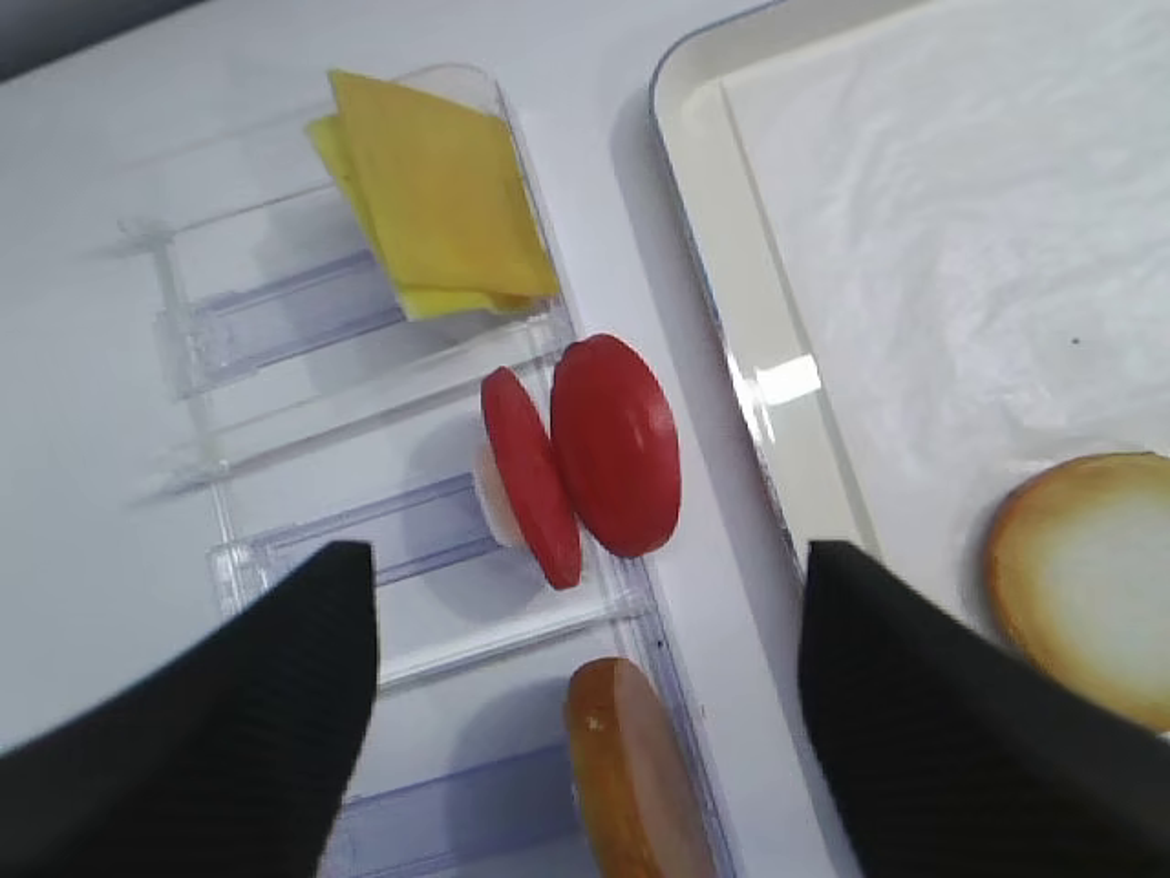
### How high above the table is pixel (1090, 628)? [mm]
18

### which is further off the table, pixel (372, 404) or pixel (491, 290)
pixel (491, 290)

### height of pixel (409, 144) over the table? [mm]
67

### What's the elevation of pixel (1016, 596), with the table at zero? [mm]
18

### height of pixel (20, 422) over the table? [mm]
0

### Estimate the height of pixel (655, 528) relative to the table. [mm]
56

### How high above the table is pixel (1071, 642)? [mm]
18

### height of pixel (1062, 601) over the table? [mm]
18

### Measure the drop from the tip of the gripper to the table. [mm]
251

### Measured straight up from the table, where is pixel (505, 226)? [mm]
32

